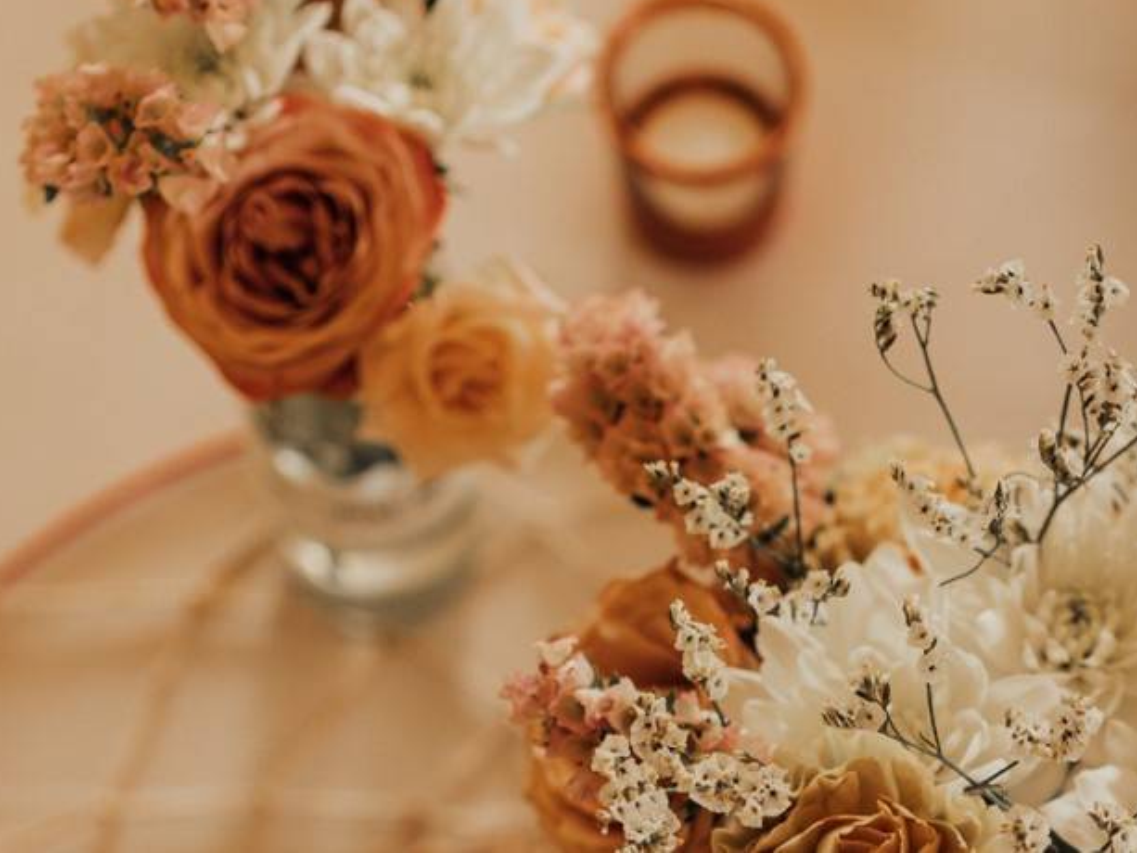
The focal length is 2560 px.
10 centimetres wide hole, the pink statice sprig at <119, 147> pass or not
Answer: yes
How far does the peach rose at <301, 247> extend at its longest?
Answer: 7 centimetres
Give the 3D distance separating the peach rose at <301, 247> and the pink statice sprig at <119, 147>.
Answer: 6 centimetres
